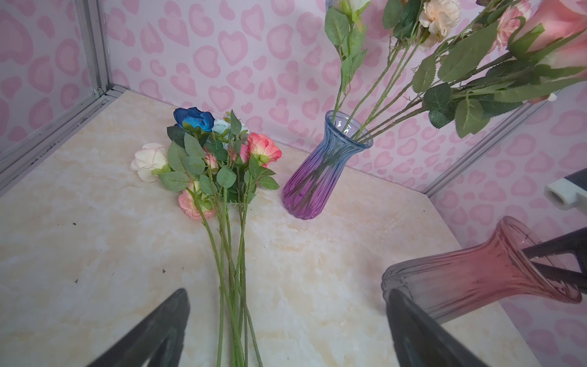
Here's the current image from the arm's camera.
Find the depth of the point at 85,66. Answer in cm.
49.2
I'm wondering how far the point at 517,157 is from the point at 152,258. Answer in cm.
104.4
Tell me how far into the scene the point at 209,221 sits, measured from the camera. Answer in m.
0.391
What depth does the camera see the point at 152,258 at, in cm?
31.3
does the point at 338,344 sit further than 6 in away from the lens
Yes.
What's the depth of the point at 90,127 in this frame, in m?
0.420
